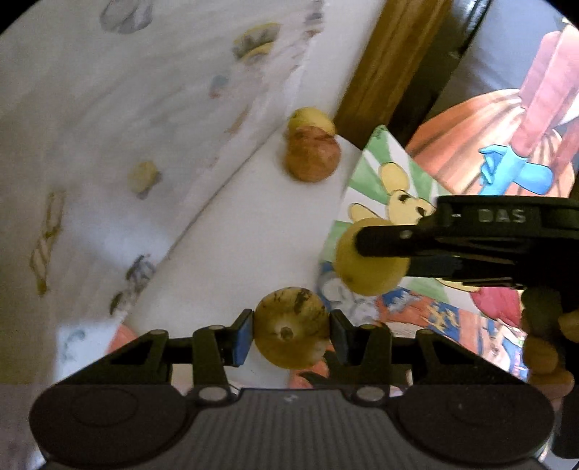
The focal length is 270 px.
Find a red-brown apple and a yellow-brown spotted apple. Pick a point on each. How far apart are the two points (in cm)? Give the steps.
Red-brown apple: pixel (311, 159), depth ≈ 27.8 cm
Yellow-brown spotted apple: pixel (290, 315), depth ≈ 13.4 cm
Difference across the image ≈ 13.3 cm
Depth difference = 27.8 - 13.4 = 14.4 cm
Distance = √(difference across the image² + depth difference²) = √(13.3² + 14.4²) = 19.6 cm
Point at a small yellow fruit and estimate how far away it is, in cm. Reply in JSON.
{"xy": [311, 119], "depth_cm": 30.2}
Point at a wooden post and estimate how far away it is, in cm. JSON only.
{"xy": [391, 62], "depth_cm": 26.8}
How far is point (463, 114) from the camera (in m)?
0.443
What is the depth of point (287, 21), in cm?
11.3
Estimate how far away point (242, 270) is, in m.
0.217
